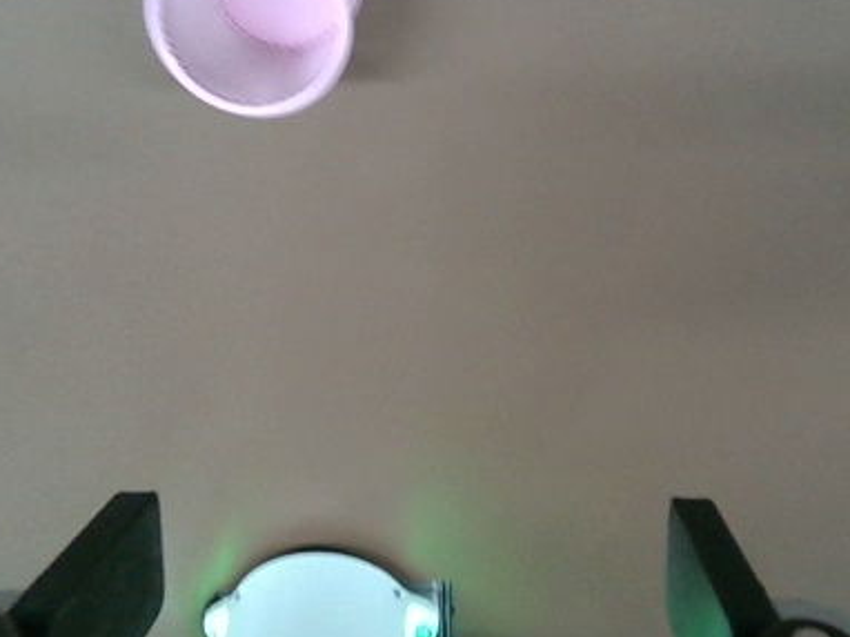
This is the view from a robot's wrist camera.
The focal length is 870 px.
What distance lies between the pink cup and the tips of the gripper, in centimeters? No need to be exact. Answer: approx 37 cm
